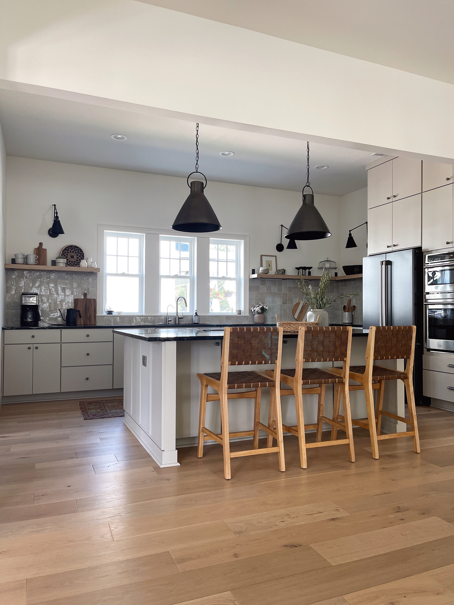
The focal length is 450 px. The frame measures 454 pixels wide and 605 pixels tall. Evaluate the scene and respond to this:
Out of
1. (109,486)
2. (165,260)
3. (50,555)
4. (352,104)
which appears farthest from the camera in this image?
(165,260)

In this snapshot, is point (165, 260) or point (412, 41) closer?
point (412, 41)

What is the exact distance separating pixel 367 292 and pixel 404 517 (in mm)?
3767

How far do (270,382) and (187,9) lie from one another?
2.33 metres

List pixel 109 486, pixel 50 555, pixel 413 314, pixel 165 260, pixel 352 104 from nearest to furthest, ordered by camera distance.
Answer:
pixel 50 555
pixel 109 486
pixel 352 104
pixel 413 314
pixel 165 260

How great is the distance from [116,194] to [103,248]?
76 cm

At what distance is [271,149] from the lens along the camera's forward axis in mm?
5250

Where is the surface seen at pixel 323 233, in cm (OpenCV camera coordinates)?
(85, -61, 392)

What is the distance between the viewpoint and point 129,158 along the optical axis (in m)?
5.64

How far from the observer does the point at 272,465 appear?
302cm

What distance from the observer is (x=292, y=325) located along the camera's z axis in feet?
11.2

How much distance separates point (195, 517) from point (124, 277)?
4489 mm

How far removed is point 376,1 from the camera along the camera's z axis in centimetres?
251

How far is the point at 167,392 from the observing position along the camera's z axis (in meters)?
2.99

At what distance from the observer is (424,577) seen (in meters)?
1.71

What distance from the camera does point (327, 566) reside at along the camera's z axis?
179 cm

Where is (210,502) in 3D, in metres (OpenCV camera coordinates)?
(-0.09, 1.08, 2.41)

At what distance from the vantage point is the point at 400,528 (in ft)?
6.93

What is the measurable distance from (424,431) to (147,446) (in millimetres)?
2374

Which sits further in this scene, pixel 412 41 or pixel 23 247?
pixel 23 247

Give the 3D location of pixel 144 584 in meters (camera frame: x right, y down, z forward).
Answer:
(-0.31, 1.05, 1.67)

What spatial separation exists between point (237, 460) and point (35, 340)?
310 cm

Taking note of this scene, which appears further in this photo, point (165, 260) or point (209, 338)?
point (165, 260)
